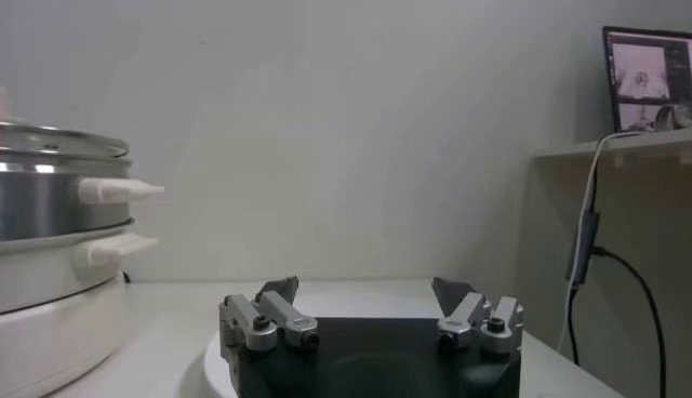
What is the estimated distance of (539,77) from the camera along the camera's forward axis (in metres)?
0.782

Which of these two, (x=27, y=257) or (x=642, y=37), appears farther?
(x=642, y=37)

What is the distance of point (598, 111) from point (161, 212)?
97.1 centimetres

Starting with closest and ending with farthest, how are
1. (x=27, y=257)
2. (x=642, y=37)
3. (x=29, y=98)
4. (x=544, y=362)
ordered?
(x=27, y=257) → (x=544, y=362) → (x=29, y=98) → (x=642, y=37)

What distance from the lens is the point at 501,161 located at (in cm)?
77.8

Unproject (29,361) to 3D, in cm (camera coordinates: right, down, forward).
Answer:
(-26.9, 13.5, 29.6)

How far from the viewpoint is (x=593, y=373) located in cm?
84.6

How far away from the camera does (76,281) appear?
330 millimetres

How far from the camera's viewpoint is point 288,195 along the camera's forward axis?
2.344 ft

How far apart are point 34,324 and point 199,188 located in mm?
413

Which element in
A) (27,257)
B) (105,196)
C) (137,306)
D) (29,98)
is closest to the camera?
(27,257)

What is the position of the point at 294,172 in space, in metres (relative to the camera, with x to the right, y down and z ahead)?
(-0.111, -0.056, 0.714)

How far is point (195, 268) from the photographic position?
0.695m

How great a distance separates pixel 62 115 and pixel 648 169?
1.209 m

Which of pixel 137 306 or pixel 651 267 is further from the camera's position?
pixel 651 267

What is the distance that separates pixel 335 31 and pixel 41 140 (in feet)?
1.824

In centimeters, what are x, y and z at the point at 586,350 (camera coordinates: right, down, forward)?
(56.8, 36.1, 84.2)

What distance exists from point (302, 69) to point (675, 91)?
2.572ft

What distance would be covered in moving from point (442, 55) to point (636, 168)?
502 millimetres

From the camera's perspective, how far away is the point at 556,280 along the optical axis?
812 mm

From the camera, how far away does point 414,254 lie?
0.759m

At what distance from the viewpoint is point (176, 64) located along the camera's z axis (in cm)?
67.2

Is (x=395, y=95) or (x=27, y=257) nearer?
(x=27, y=257)
